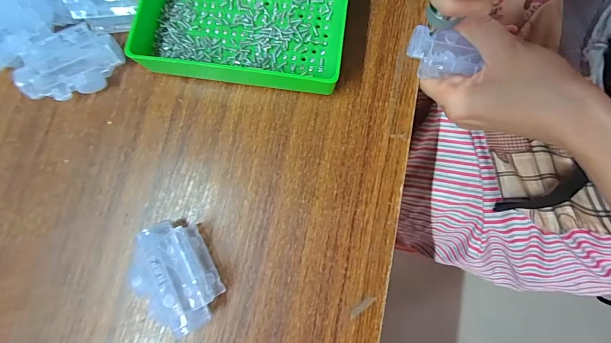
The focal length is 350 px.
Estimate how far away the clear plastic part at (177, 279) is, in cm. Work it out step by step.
Endpoints: (150, 227), (198, 328)
Actual size ≈ 7.4 cm
Size in pixels = √((198 - 150)² + (328 - 227)²) = 112 px
Distance = focal length · actual size / size in pixels = 350 · 7.4 / 112 = 23.1 cm
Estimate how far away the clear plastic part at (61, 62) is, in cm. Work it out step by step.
Endpoints: (14, 82), (120, 46)
Actual size ≈ 8.5 cm
Size in pixels = √((120 - 14)² + (82 - 46)²) = 112 px
Distance = focal length · actual size / size in pixels = 350 · 8.5 / 112 = 26.6 cm
